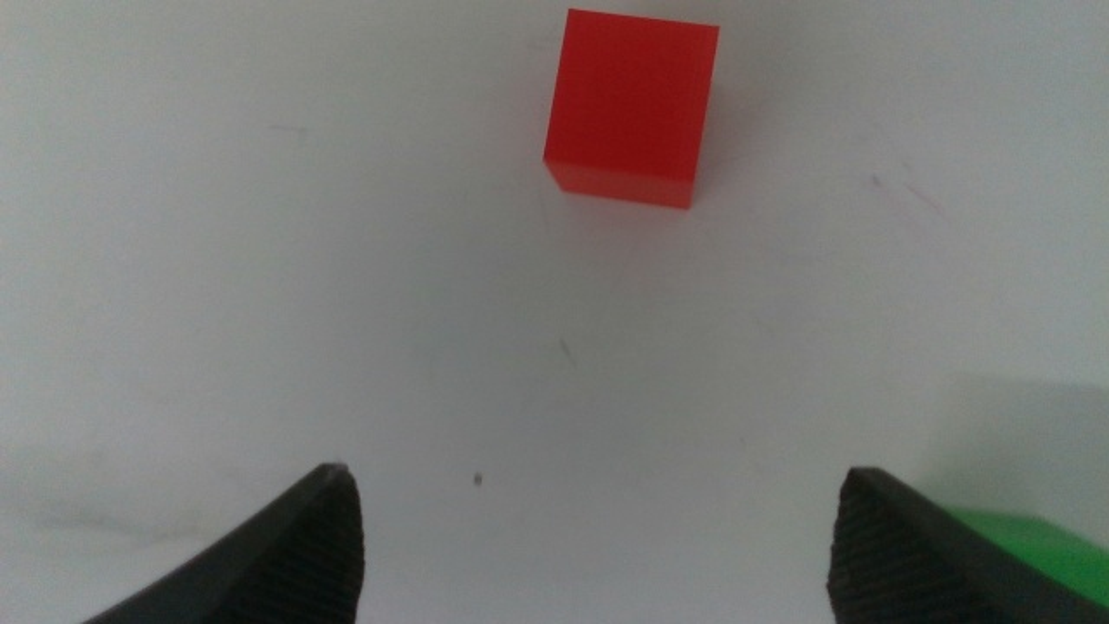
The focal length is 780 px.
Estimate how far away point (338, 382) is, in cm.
30.1
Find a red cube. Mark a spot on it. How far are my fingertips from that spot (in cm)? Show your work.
Where the fingertips would meet: pixel (591, 527), depth ≈ 11.9 cm
Red cube: pixel (629, 106), depth ≈ 24.5 cm
Forward = object depth - fingertip depth = 24.5 - 11.9 = 12.6 cm
Right of the fingertips ≈ 2.0 cm
Down from the fingertips ≈ -9.8 cm
Straight-line distance = √(forward² + right² + down²) = √(12.6² + 2.0² + (-9.8)²) = 16.1 cm
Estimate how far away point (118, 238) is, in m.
0.32
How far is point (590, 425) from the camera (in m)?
0.29
